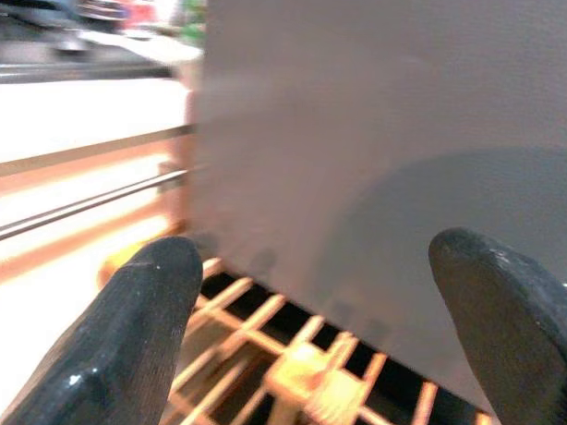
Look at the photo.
In the comparison between the surface at (107, 81) and the surface at (401, 43), the closer to the camera is the surface at (401, 43).
The distance from the surface at (234, 343) to the surface at (107, 81) is 27.1cm.
Between the surface at (546, 223) and the surface at (234, 343), the object deeper in the scene is the surface at (234, 343).
